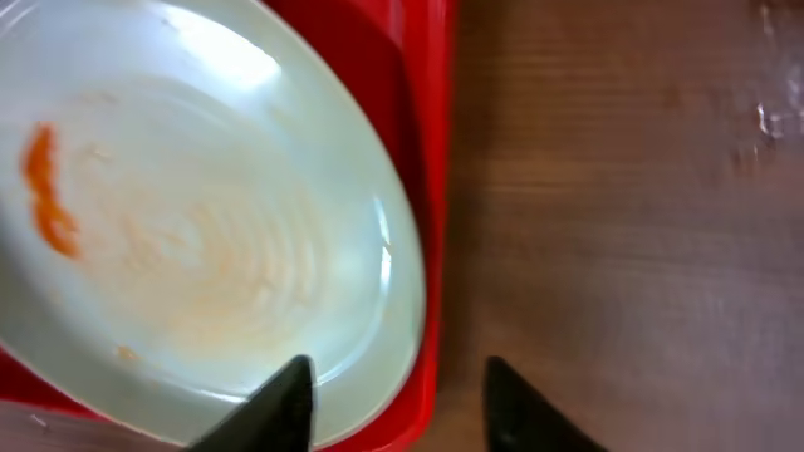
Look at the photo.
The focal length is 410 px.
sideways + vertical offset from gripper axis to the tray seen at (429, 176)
It's 0.009 metres to the right and 0.035 metres up.

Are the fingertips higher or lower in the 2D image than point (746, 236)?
The fingertips are lower in the 2D image.

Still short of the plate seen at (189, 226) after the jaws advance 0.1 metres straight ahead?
no

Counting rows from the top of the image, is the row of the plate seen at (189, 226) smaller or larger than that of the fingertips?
The row number is smaller for the plate seen at (189, 226).

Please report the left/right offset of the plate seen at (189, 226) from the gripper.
Roughly 0.074 metres to the left.

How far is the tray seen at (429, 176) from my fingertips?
approx 0.054 metres

